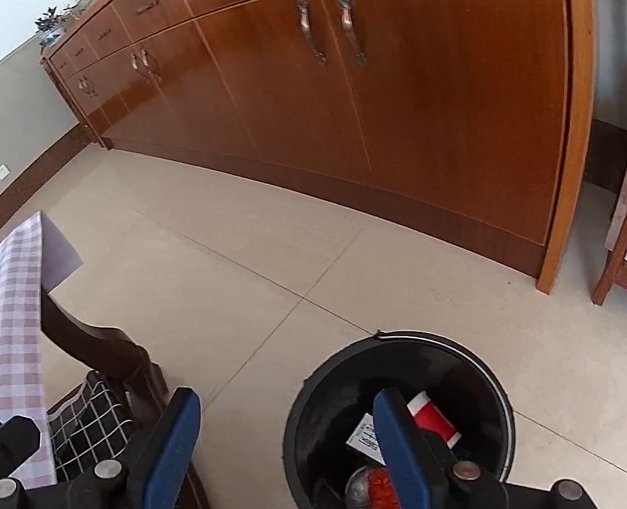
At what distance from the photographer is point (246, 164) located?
1.128 metres

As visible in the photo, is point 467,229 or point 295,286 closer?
point 467,229

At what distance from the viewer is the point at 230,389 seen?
68.9cm

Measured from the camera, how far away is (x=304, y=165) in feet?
3.020

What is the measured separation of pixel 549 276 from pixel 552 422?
26.8cm

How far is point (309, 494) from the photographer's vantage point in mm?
325

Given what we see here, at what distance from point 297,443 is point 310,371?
12.37 inches

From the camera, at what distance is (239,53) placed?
740mm

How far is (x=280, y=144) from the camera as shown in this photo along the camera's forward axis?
0.918 m

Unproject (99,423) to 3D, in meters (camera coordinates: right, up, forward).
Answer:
(-0.394, -0.305, 0.557)

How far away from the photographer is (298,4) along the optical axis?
548 millimetres

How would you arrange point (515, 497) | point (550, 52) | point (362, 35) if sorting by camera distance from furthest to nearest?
1. point (362, 35)
2. point (550, 52)
3. point (515, 497)

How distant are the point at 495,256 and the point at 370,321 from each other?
0.296 m

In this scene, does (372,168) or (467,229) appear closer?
(467,229)

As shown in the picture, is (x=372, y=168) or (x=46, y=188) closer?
(x=372, y=168)

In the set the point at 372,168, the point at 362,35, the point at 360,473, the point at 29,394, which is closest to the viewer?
the point at 29,394

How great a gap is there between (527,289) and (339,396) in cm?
46.5

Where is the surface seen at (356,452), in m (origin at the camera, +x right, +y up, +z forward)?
(0.063, -0.268, 0.459)

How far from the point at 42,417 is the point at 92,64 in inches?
61.15

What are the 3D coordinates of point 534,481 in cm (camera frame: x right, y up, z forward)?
(35.2, -33.3, 42.5)

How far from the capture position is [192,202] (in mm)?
1209

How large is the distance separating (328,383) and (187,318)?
0.545m

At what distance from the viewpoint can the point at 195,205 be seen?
3.907 feet
